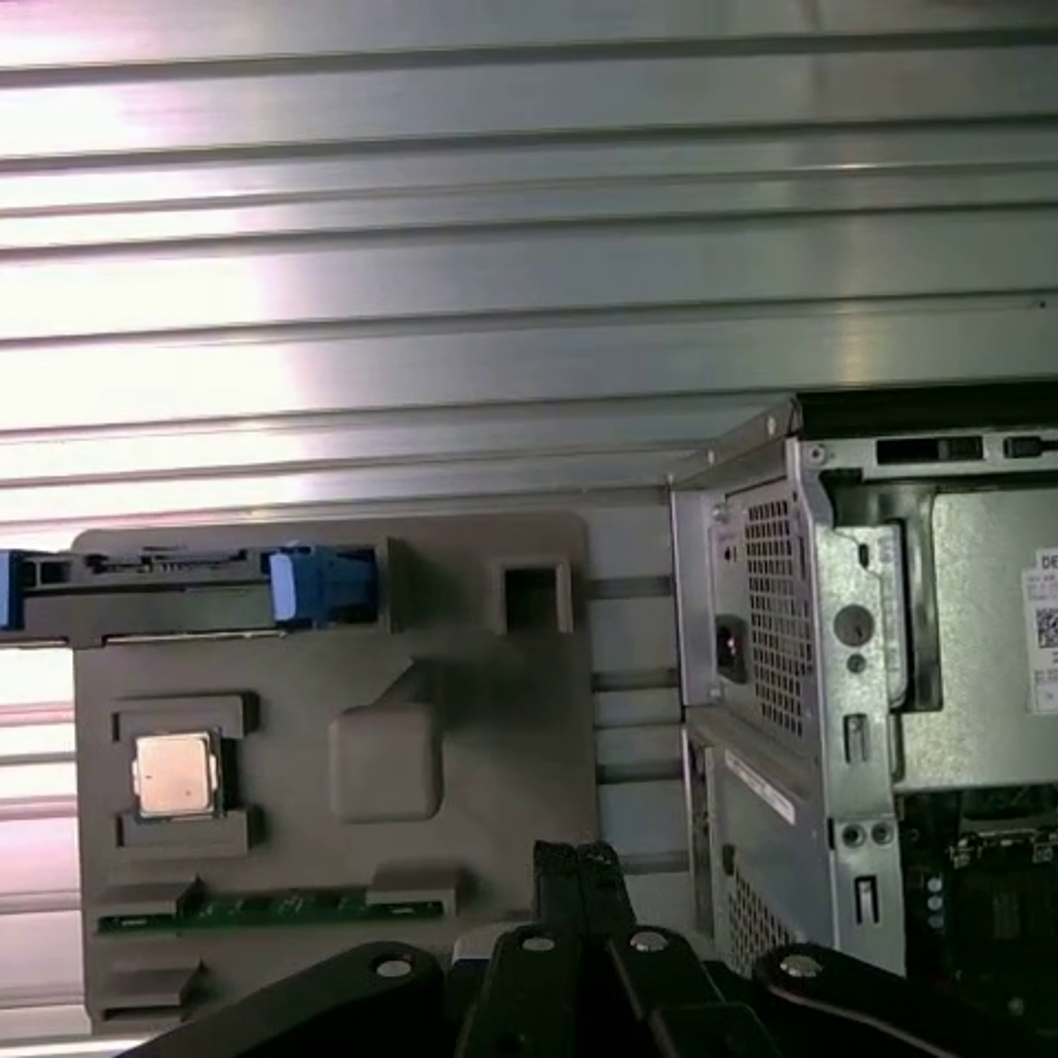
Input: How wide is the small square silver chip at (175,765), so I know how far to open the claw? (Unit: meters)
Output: In reality, the small square silver chip at (175,765) is 0.035 m wide.
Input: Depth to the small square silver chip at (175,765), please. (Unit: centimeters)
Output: The small square silver chip at (175,765) lies at roughly 35.0 cm from the camera.
